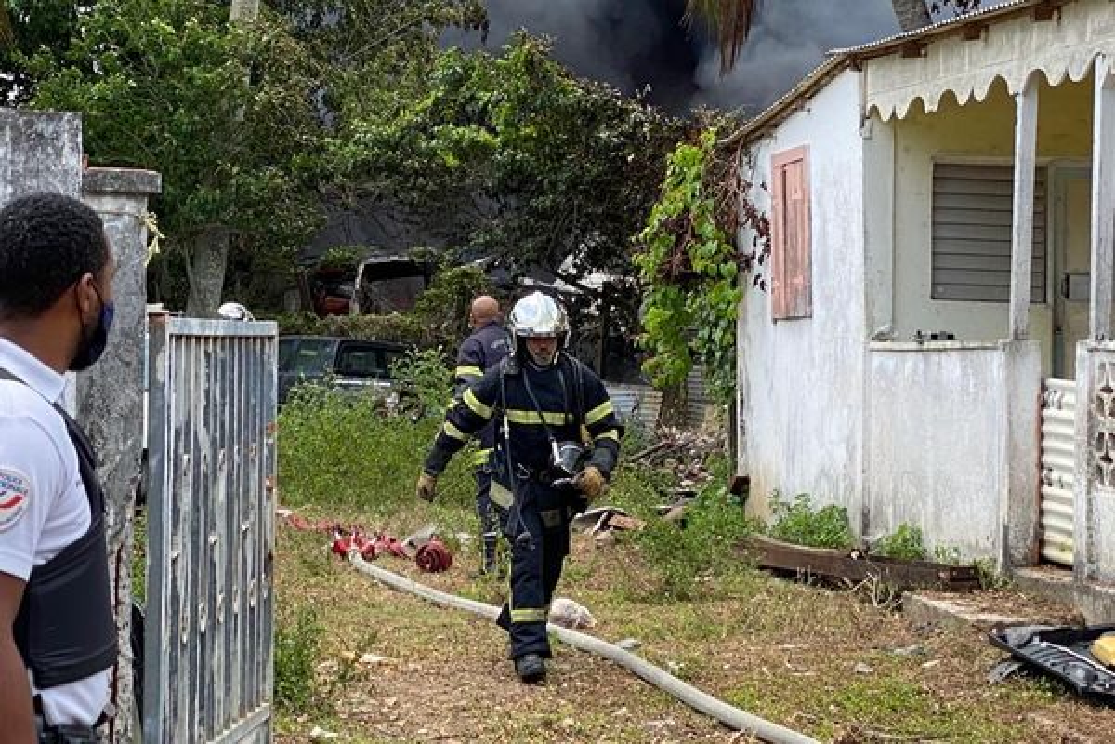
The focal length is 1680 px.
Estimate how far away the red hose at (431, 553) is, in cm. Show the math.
Edge pixels: (414, 555), (452, 555)
Actual size ≈ 26.8 cm
Size in the image = 452 − 414 = 38 px
Distance from the camera = focal length × actual size / size in the image = 1680 × 26.8 / 38 = 1184.8 cm
